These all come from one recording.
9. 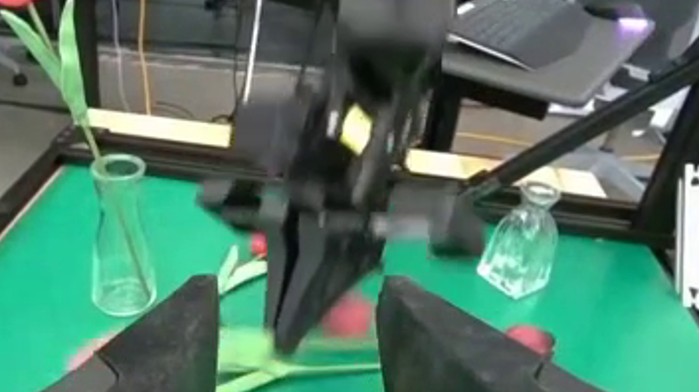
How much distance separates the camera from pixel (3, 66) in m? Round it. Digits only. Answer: 3.00
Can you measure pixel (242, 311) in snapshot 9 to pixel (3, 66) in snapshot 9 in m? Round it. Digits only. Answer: 3.01
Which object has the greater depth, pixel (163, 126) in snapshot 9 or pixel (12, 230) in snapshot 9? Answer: pixel (163, 126) in snapshot 9
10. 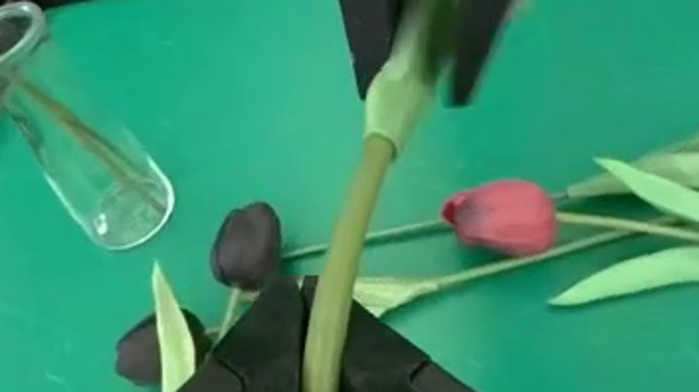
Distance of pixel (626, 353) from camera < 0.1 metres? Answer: No
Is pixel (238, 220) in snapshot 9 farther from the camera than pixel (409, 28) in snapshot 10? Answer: Yes
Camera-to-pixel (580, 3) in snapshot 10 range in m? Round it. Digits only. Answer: 0.40
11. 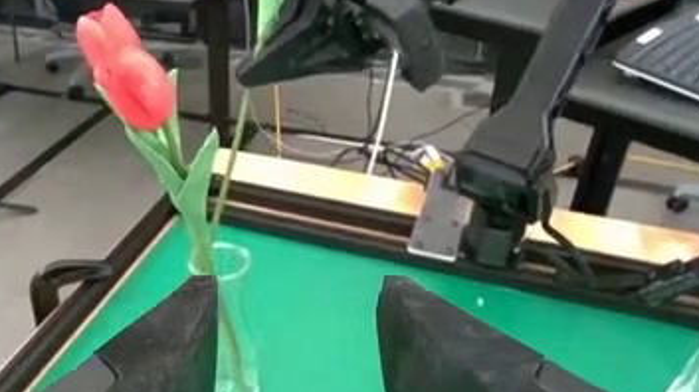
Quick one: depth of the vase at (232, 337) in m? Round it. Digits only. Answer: 0.49
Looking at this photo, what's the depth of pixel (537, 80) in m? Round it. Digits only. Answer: 0.64
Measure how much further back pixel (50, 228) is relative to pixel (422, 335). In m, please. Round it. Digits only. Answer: 1.96
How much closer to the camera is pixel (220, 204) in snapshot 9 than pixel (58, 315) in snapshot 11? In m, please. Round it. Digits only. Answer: 0.15
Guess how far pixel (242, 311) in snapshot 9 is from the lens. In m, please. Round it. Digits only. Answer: 0.60
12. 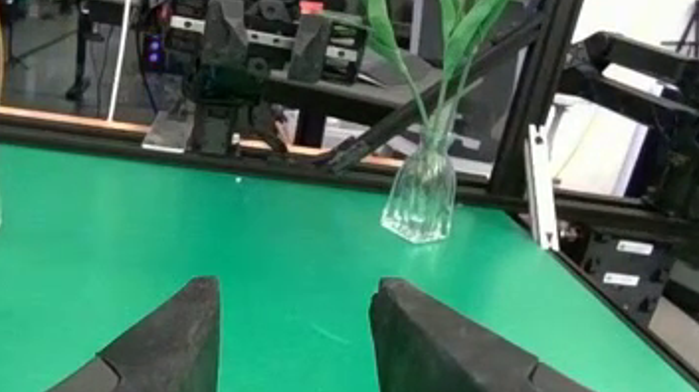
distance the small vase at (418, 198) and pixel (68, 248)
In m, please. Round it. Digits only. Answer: 0.35
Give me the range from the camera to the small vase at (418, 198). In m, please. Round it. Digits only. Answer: 0.68
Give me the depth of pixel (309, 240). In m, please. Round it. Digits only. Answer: 0.64
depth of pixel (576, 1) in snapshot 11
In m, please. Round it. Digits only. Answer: 0.64
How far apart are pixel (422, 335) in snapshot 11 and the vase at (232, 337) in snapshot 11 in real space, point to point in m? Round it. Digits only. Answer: 0.42
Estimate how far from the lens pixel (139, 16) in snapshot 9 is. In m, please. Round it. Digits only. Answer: 3.19
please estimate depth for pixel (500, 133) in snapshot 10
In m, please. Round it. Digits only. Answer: 0.36
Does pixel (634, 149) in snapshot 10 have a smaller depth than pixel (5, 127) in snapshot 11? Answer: Yes
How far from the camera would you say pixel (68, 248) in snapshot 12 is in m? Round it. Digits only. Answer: 0.51
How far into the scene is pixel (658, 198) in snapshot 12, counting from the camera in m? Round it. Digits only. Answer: 0.94
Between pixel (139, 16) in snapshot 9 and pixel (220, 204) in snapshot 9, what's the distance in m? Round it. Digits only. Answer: 3.09
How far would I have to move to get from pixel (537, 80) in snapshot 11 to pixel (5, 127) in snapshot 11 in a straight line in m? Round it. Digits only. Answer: 2.61
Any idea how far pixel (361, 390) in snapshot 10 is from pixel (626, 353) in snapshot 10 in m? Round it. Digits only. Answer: 0.24
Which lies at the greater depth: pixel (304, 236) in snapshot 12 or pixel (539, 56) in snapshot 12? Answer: pixel (539, 56) in snapshot 12
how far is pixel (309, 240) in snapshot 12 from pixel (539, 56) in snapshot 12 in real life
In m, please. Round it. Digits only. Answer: 0.36
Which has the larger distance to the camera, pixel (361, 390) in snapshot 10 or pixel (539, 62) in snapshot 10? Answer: pixel (539, 62) in snapshot 10
